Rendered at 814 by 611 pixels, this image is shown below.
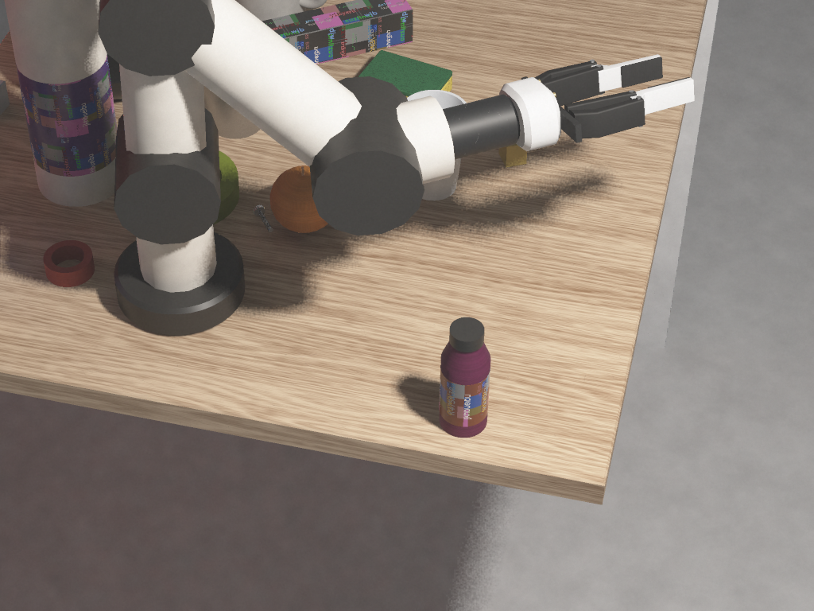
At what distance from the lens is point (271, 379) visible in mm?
1610

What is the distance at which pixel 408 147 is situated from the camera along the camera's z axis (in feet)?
4.807

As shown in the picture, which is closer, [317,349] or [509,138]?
[509,138]

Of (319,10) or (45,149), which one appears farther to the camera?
(319,10)

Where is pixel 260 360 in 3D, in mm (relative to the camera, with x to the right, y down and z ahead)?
(-136, 51, 1628)

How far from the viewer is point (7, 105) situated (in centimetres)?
189.7

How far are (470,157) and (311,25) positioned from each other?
249 millimetres

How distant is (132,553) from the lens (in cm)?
240.8

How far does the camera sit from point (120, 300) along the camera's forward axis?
5.439ft

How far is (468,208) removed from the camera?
178.5cm

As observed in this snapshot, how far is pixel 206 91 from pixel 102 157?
0.137m

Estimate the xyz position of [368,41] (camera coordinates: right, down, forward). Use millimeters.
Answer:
(-43, -296, 1965)

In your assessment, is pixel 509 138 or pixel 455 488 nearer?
pixel 509 138

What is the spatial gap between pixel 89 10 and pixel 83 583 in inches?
38.90

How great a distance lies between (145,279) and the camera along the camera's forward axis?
5.420 ft

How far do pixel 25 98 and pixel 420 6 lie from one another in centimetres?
53.2

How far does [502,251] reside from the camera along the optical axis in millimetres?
1739
